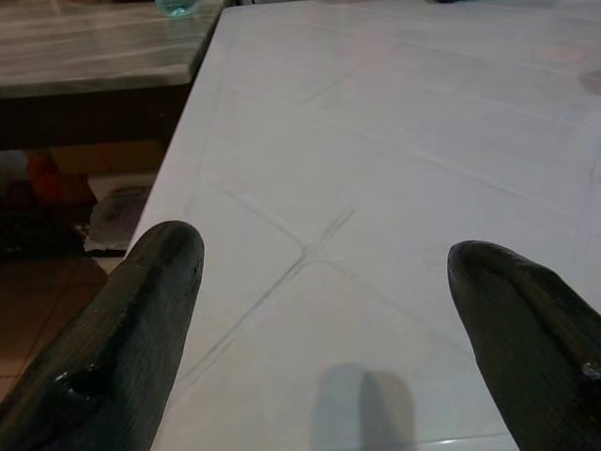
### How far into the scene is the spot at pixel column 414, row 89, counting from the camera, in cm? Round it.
34 cm

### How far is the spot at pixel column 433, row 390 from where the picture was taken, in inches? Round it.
5 in

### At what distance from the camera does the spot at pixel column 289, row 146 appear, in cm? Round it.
28 cm

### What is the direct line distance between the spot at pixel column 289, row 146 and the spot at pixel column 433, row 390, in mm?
190 mm

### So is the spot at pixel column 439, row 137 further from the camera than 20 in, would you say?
No

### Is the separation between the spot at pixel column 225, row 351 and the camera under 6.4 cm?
No

